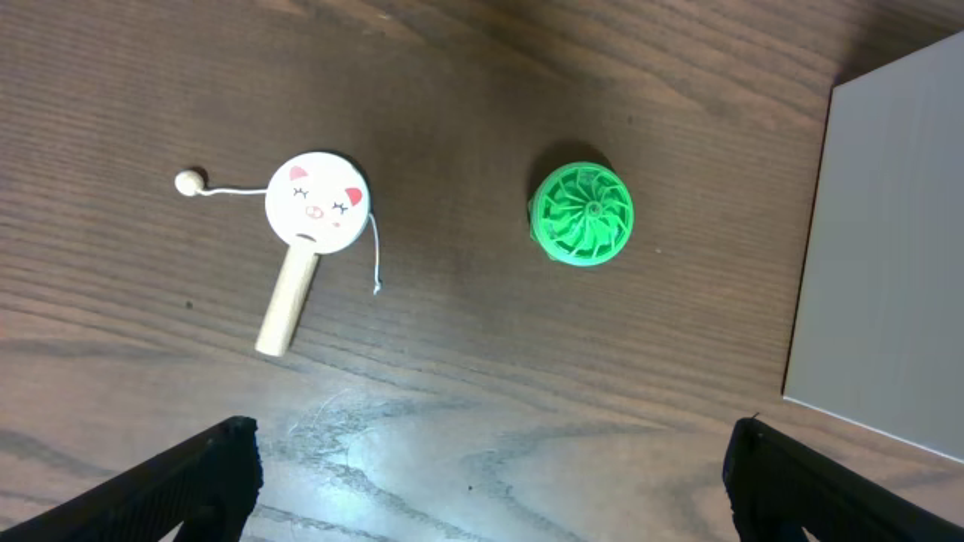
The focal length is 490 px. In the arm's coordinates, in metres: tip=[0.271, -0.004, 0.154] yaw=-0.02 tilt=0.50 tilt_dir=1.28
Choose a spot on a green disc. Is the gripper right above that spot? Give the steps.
Green disc: at (580, 205)
Where the gripper would land: (438, 342)
Error right in the image: about 0.067 m
Error up in the image: about 0.070 m
Image right, in the arm's axes = (cos(yaw), sin(yaw)) = (cos(-0.02), sin(-0.02)) = (1.000, -0.020)
Image up, in the arm's axes = (-sin(yaw), cos(yaw)) = (0.020, 1.000)
Move = error right * image right + error up * image up = 0.067 * (1.000, -0.020) + 0.070 * (0.020, 1.000) = (0.068, 0.069) m
New position = tip + move = (0.271, -0.004) + (0.068, 0.069) = (0.339, 0.065) m
Distance to move = sqrt(0.068^2 + 0.069^2) = 0.097 m
Lined up (within 0.02 m)? 0.097 >= 0.02, so no
